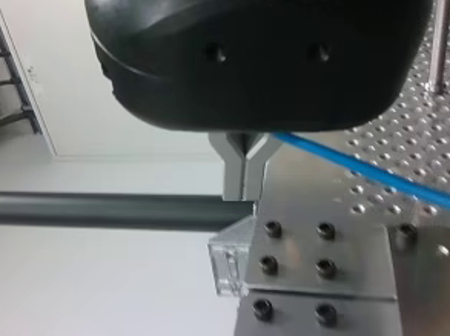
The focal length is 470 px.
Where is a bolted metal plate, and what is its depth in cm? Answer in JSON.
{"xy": [369, 318], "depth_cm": 22.0}
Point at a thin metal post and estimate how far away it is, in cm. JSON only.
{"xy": [443, 32], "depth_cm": 37.8}
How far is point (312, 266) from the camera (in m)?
0.25
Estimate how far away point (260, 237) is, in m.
0.28
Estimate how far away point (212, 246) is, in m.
0.31
